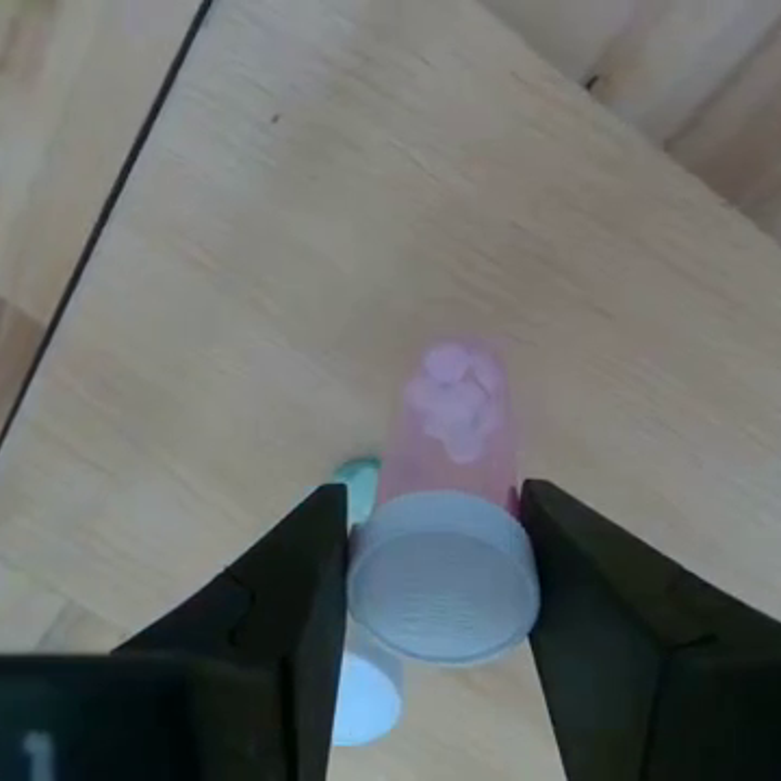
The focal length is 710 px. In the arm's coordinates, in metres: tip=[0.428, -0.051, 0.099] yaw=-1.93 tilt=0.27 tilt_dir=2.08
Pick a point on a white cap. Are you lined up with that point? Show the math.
White cap: at (443, 582)
Going straight down, the gripper lands at: (424, 512)
Error right in the picture ≈ 0.005 m
Error up in the picture ≈ 0.007 m (as if seen from straight overhead; perspective puts the point's pixel below the landing spot)
Picture right, in the arm's axes = (cos(yaw), sin(yaw)) = (cos(-1.93), sin(-1.93)) = (-0.352, -0.936)
Picture up, in the arm's axes = (-sin(yaw), cos(yaw)) = (0.936, -0.352)
Move = error right · picture right + error up · picture up = 0.005 · (-0.352, -0.936) + 0.007 · (0.936, -0.352) = (0.005, -0.007) m
New position = tip + move = (0.428, -0.051) + (0.005, -0.007) = (0.433, -0.058) m
Distance to move = √(0.005² + (-0.007)²) = 0.009 m
Lined up (within 0.02 m)? 0.009 < 0.02, so yes
